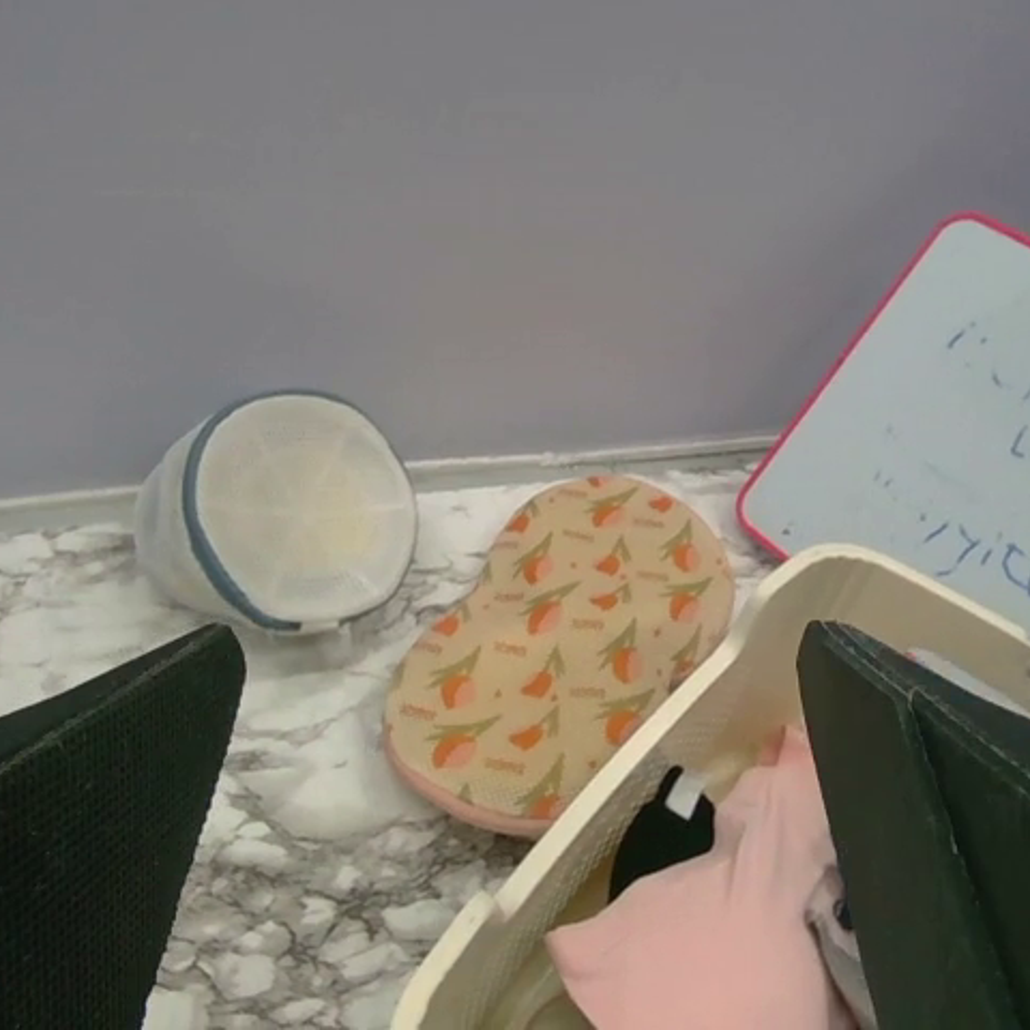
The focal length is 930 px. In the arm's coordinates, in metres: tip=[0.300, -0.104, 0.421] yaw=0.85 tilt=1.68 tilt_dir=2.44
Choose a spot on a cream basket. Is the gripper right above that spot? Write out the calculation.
Cream basket: at (932, 621)
Going straight down, the gripper lands: below the picture
Gap right in the picture: about 0.251 m
Gap up in the picture: about 0.227 m
Picture right, in the arm's axes = (cos(yaw), sin(yaw)) = (cos(0.85), sin(0.85)) = (0.660, 0.751)
Picture up, in the arm's axes = (-sin(yaw), cos(yaw)) = (-0.751, 0.660)
Move = gap right * picture right + gap up * picture up = 0.251 * (0.660, 0.751) + 0.227 * (-0.751, 0.660) = (-0.005, 0.338) m
Goal = tip + move = (0.300, -0.104) + (-0.005, 0.338) = (0.295, 0.234) m
Distance to move = sqrt((-0.005)^2 + 0.338^2) = 0.338 m
Lined up (within 0.02 m)? 0.338 >= 0.02, so no
